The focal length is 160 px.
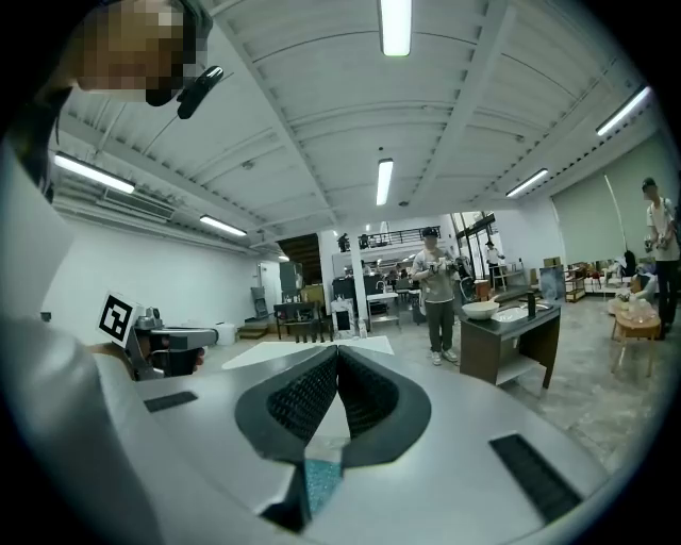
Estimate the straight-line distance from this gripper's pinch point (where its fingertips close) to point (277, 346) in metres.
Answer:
1.916

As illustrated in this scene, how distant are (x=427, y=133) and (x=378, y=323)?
13.367 feet

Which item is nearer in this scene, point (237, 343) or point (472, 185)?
point (472, 185)

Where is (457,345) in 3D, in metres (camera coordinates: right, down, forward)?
(1.835, 1.193, 2.016)

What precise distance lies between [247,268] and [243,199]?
3086 mm

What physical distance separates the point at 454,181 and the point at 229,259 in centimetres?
611.8

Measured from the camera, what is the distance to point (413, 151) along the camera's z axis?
6.259 feet

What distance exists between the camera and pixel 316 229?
4.226 metres

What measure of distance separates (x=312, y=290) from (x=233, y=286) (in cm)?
248.3

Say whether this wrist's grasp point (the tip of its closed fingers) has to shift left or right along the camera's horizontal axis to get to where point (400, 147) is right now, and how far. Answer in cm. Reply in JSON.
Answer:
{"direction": "right", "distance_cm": 86.9}

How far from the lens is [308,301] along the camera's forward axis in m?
3.951

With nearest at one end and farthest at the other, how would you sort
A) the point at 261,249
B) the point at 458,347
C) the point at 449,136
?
the point at 449,136
the point at 458,347
the point at 261,249

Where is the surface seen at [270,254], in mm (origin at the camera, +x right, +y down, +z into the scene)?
(-2524, -509, 5678)

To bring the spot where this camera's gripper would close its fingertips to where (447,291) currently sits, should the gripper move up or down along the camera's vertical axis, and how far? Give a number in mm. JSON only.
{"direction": "down", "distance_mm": 220}

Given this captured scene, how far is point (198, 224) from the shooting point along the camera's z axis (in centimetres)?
291.0

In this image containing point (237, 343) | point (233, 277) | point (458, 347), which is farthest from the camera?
point (233, 277)

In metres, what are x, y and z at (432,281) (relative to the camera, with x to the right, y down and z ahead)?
(1.126, 0.155, 1.761)

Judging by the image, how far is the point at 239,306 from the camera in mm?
4419

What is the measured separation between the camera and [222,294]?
3849 millimetres

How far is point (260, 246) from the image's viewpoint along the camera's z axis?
4.890 metres

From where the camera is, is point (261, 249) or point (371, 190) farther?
point (261, 249)

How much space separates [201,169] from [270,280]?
14.895ft

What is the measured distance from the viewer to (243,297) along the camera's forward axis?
461.9 centimetres

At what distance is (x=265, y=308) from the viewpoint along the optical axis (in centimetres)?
533.8

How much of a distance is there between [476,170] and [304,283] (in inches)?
215.62

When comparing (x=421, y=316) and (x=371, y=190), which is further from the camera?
(x=421, y=316)

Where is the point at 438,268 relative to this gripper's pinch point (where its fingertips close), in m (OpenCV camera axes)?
(1.084, -0.051, 1.453)
